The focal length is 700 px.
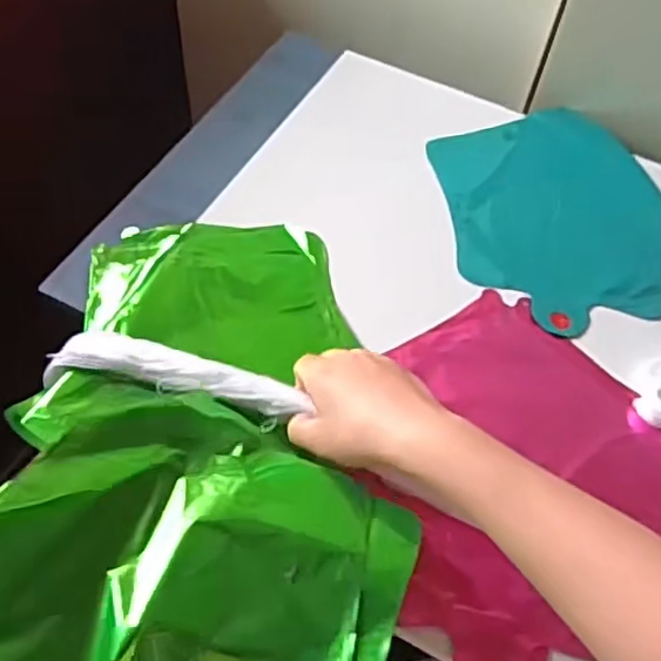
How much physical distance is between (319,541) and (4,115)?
2.643 feet

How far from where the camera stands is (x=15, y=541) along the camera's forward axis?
13.90 inches

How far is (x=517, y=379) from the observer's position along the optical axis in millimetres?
513

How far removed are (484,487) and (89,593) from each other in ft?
0.696

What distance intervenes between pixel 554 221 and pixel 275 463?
34.6cm

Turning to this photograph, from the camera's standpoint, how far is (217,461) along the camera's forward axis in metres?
0.407

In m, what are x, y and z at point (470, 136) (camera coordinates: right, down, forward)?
(0.128, -0.176, 0.665)

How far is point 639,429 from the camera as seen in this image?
49.9 cm

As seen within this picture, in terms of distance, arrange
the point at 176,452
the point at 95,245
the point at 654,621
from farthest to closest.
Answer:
the point at 95,245 > the point at 176,452 > the point at 654,621

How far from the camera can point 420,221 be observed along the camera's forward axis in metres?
0.606

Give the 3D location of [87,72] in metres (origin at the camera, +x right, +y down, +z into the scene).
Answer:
(-0.344, -0.362, 1.011)

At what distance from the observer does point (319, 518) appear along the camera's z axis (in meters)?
0.387

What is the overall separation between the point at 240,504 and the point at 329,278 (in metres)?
0.222

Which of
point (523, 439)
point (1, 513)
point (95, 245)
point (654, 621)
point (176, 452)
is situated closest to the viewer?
point (654, 621)

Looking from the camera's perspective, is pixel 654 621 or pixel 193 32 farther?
pixel 193 32

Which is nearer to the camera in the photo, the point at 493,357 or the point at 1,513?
the point at 1,513

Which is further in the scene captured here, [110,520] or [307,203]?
[307,203]

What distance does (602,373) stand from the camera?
0.525m

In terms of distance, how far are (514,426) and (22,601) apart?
329 mm

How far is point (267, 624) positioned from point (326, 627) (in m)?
0.031

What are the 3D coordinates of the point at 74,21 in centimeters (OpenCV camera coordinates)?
(-35.0, -41.8, 97.9)

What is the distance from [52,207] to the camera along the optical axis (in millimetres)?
1015

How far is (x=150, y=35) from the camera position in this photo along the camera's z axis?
1055mm
